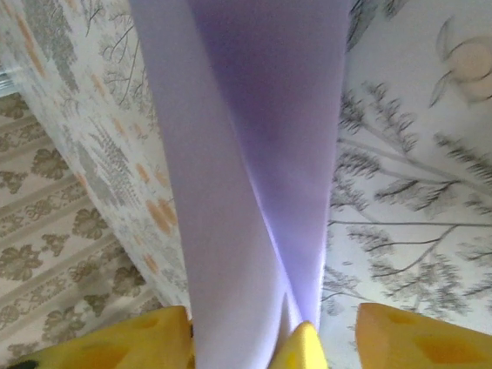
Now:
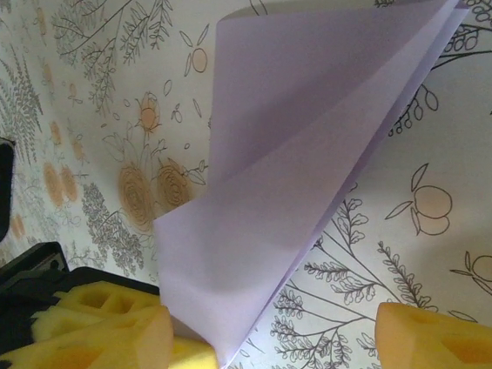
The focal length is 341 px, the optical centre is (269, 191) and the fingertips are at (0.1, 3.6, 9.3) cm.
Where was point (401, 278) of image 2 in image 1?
[476, 164]
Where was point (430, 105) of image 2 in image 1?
out of view
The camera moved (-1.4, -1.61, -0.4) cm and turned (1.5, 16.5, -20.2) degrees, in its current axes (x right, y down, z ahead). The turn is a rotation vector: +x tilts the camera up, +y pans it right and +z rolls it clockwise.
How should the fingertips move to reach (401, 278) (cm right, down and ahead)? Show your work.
Match in image 1: (476, 164)
Lens distortion: small
Corrected for the turn = (476, 164) rotated by (-1.5, -16.5, 20.2) degrees = (356, 224)
Shift in y = 224 - 278 = -54 px
Pixels from centre = 224 - 191 = 33 px
Depth = (focal length * move down - pixels from centre * move ahead) / shift = (341 * (-1.61) - 33 * (-0.4)) / (-54) = (-549.01 - (-13.2)) / (-54) = -535.81 / (-54) = 9.9 cm
Right of the camera = (x - centre x) * depth / focal length = (401 - 269) * 9.9 / 341 = 3.8 cm
Down from the camera = (y - centre y) * depth / focal length = (278 - 191) * 9.9 / 341 = 2.5 cm
Offset = (right, down, depth) - fingertips = (3.8, 2.5, 9.9) - (0.1, 3.6, 9.3) = (3.7, -1.1, 0.6) cm
Between the fingers? maybe
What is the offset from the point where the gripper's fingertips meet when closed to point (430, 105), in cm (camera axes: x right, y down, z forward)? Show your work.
Match in image 1: out of view, so can't triangulate
Depth by eye: about 8.3 cm
Right of the camera = (x - centre x) * depth / focal length = (430 - 269) * 8.3 / 341 = 3.9 cm
Down from the camera = (y - centre y) * depth / focal length = (105 - 191) * 8.3 / 341 = -2.1 cm
Offset = (right, down, depth) - fingertips = (3.9, -2.1, 8.3) - (0.1, 3.6, 9.3) = (3.8, -5.7, -1.0) cm
Between the fingers? no
